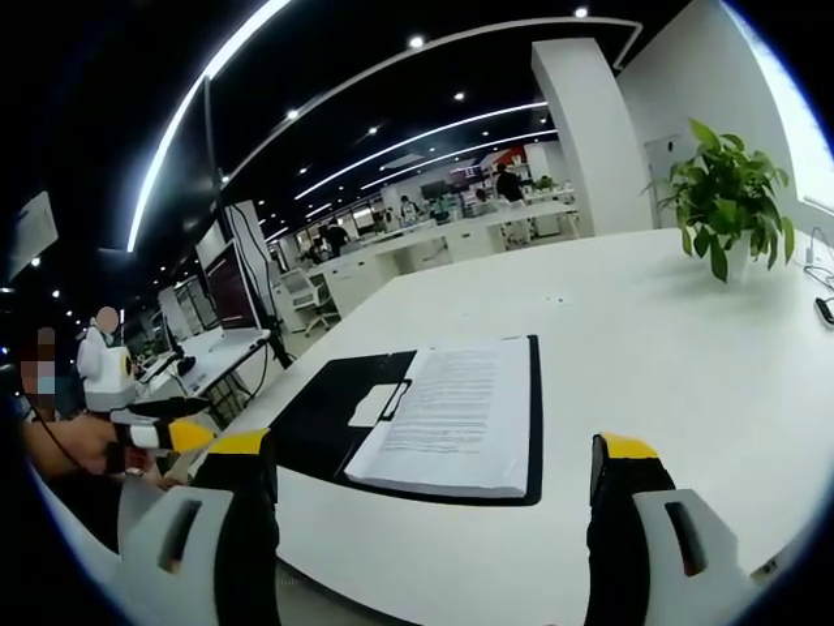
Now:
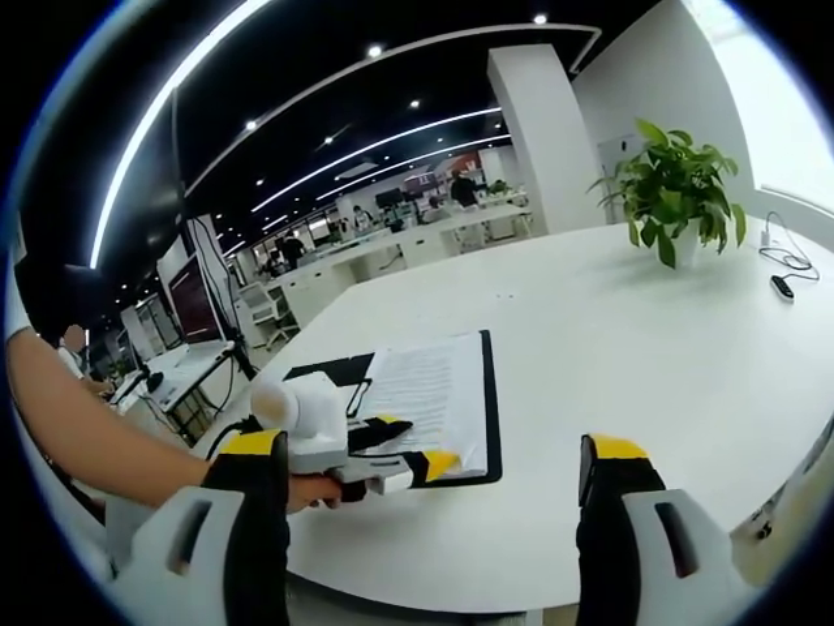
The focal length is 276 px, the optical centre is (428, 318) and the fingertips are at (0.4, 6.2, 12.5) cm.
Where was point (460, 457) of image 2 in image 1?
[500, 473]
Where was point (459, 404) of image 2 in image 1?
[502, 413]
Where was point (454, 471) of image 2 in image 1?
[492, 487]
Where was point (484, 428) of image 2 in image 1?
[526, 442]
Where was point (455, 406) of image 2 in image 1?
[498, 415]
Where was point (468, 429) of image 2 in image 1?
[510, 441]
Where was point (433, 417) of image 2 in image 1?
[474, 426]
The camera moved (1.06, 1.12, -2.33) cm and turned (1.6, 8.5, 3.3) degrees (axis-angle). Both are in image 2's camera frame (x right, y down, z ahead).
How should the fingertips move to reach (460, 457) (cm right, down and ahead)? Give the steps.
Match in image 1: (500, 473)
Lens distortion: too large to triangulate
Depth ≈ 26.7 cm
Right of the camera ≈ 3.5 cm
Down from the camera ≈ 14.9 cm
From the fingertips = (right, down, depth) − fingertips = (3.5, 14.9, 26.7) − (0.4, 6.2, 12.5) = (3.1, 8.7, 14.2) cm
Between the fingers? no
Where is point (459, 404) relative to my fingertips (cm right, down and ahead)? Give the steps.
Match in image 1: (502, 413)
Lens distortion: too large to triangulate
Depth ≈ 34.7 cm
Right of the camera ≈ 4.1 cm
Down from the camera ≈ 11.3 cm
From the fingertips = (right, down, depth) − fingertips = (4.1, 11.3, 34.7) − (0.4, 6.2, 12.5) = (3.7, 5.1, 22.2) cm
Between the fingers? no
